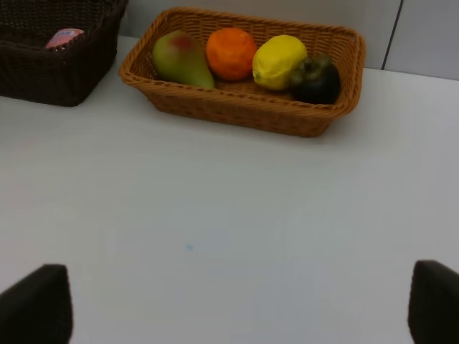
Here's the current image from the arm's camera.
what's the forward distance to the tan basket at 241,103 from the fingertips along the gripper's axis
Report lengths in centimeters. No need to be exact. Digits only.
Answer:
39
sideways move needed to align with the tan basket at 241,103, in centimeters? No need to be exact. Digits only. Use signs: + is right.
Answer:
2
